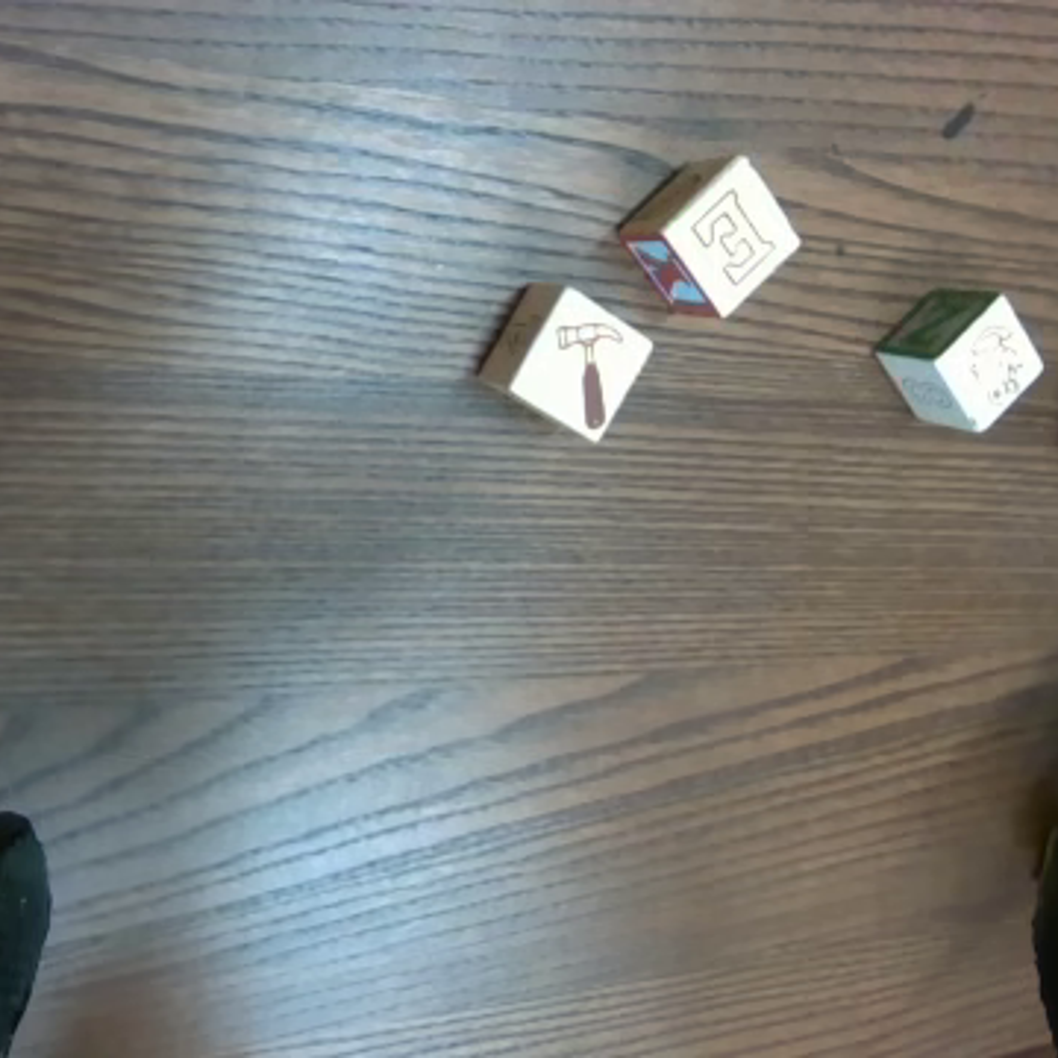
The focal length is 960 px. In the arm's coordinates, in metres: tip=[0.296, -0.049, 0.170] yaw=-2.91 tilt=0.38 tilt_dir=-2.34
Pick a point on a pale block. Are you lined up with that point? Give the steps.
Pale block: at (959, 357)
Going straight down, the gripper lands at: (315, 494)
Offset right in the picture ≈ 0.183 m
Offset up in the picture ≈ 0.038 m
Picture right, in the arm's axes = (cos(yaw), sin(yaw)) = (cos(-2.91), sin(-2.91)) = (-0.973, -0.230)
Picture up, in the arm's axes = (-sin(yaw), cos(yaw)) = (0.230, -0.973)
Move = offset right * picture right + offset up * picture up = 0.183 * (-0.973, -0.230) + 0.038 * (0.230, -0.973) = (-0.169, -0.079) m
Target = tip + move = (0.296, -0.049) + (-0.169, -0.079) = (0.127, -0.128) m
Distance to move = sqrt((-0.169)^2 + (-0.079)^2) = 0.187 m
Lined up (within 0.02 m)? 0.187 >= 0.02, so no
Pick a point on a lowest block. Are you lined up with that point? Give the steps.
Lowest block: at (568, 354)
Going straight down, the gripper lands at: (315, 494)
Offset right in the picture ≈ 0.061 m
Offset up in the picture ≈ 0.040 m
Picture right, in the arm's axes = (cos(yaw), sin(yaw)) = (cos(-2.91), sin(-2.91)) = (-0.973, -0.230)
Picture up, in the arm's axes = (-sin(yaw), cos(yaw)) = (0.230, -0.973)
Move = offset right * picture right + offset up * picture up = 0.061 * (-0.973, -0.230) + 0.040 * (0.230, -0.973) = (-0.050, -0.053) m
Target = tip + move = (0.296, -0.049) + (-0.050, -0.053) = (0.246, -0.102) m
Distance to move = sqrt((-0.050)^2 + (-0.053)^2) = 0.073 m
Lined up (within 0.02 m)? 0.073 >= 0.02, so no
